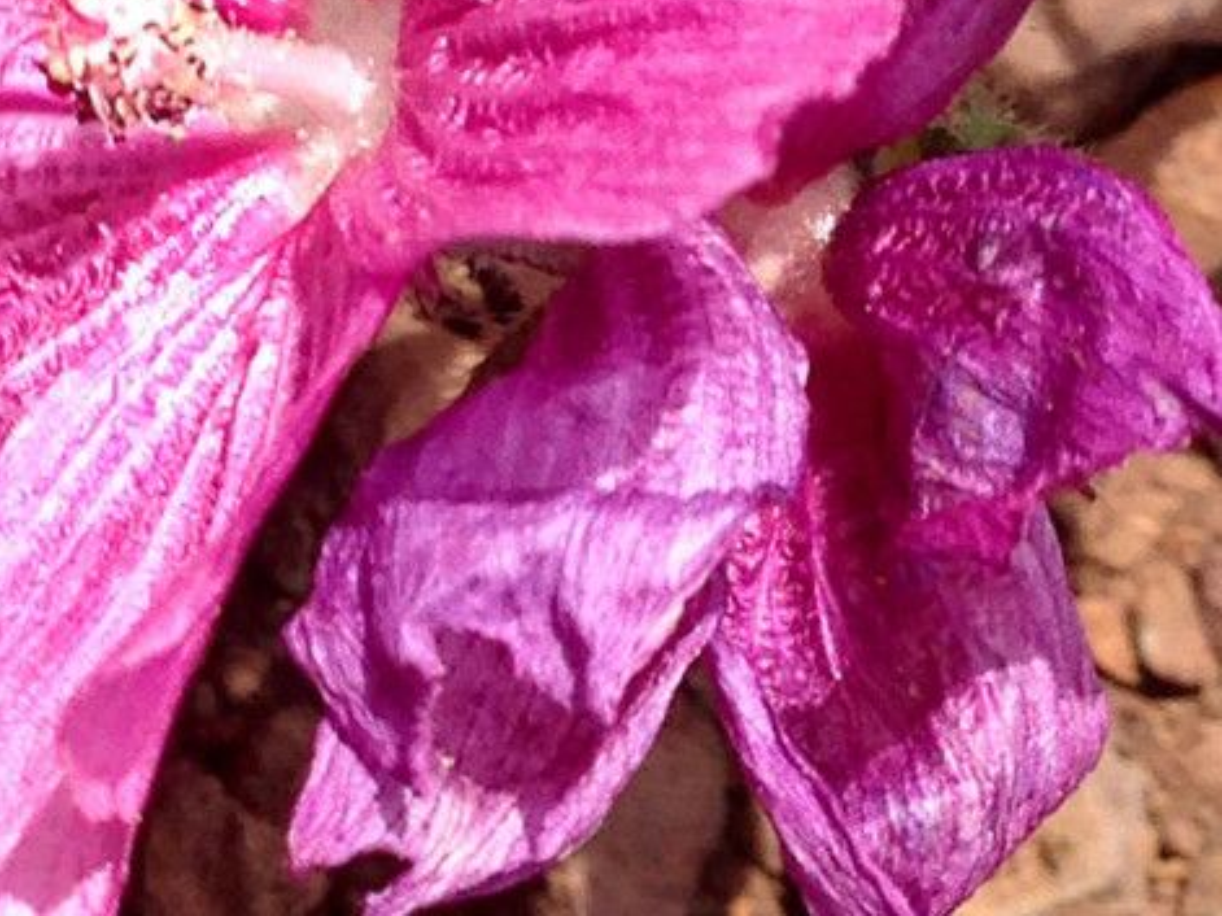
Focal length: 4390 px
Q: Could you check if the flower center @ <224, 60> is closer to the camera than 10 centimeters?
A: No
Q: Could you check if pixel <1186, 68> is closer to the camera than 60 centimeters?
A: Yes
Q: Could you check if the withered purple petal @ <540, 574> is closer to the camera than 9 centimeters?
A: No
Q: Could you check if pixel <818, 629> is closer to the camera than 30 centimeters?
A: Yes
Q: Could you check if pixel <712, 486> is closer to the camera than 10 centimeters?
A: No
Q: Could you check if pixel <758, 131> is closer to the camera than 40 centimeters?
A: Yes
